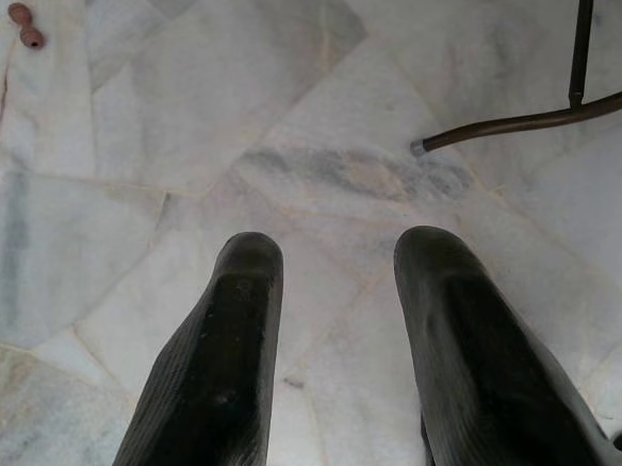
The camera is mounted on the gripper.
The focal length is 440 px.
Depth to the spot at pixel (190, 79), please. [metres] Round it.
About 0.79m.

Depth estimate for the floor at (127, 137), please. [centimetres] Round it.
About 76cm.

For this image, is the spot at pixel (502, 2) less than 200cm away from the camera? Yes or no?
Yes.

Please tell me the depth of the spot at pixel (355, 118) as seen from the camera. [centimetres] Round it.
About 72cm.

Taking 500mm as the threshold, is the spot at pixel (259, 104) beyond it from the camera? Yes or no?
Yes.

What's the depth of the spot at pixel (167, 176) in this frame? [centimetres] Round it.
About 73cm.

